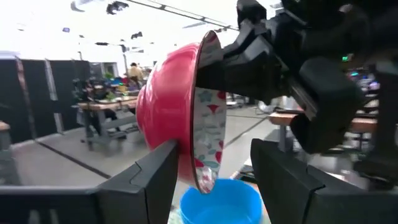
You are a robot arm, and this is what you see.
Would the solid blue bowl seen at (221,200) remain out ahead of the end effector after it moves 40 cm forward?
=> no
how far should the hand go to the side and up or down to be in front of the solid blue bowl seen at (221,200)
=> right 2.5 cm / down 19.9 cm
